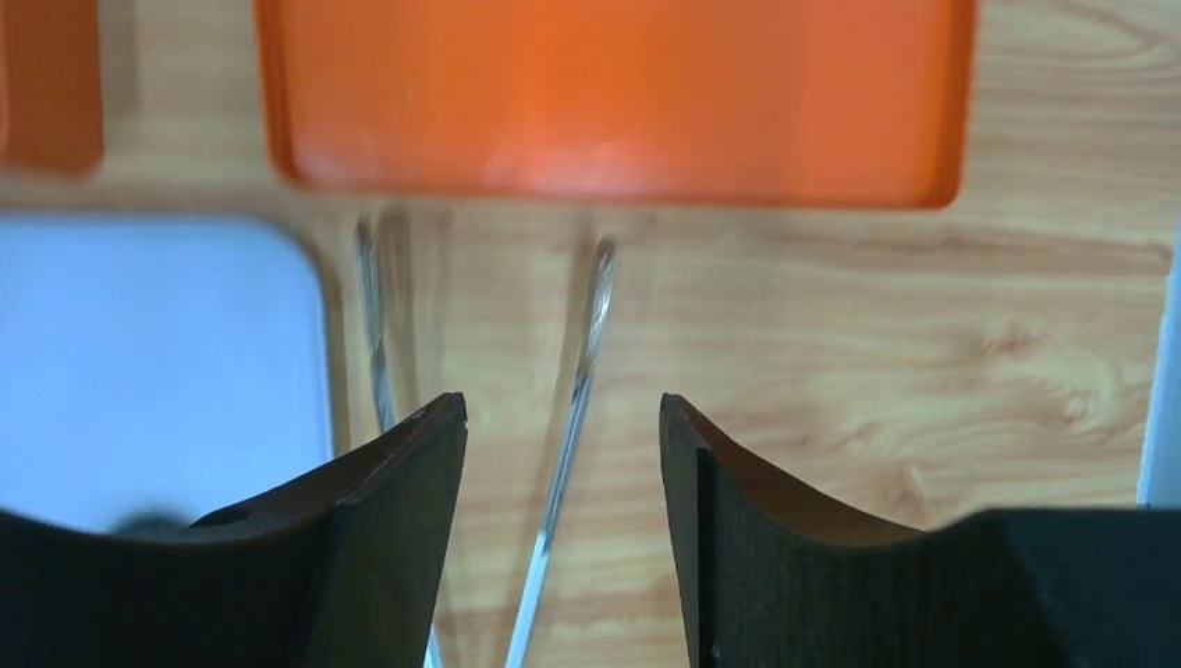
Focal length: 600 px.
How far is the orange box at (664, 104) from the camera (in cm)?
28.6
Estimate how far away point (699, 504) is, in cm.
9.6
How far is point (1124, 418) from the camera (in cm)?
35.3
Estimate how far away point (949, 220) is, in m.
0.31
